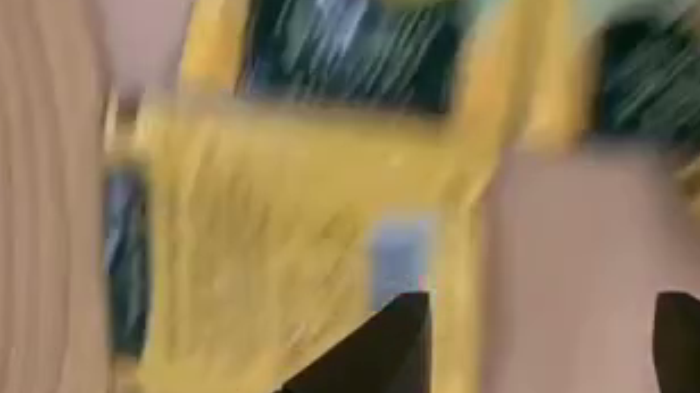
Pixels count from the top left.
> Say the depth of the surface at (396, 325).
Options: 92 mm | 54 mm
92 mm
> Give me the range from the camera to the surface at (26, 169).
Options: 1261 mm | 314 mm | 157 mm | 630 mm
157 mm
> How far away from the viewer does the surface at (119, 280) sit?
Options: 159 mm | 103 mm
159 mm
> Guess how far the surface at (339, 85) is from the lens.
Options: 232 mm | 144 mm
144 mm
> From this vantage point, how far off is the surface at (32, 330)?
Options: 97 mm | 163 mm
163 mm
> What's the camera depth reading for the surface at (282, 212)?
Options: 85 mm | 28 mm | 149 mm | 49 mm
149 mm
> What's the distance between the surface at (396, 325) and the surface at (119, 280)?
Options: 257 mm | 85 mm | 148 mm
85 mm
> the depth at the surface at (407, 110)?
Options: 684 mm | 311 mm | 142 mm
142 mm
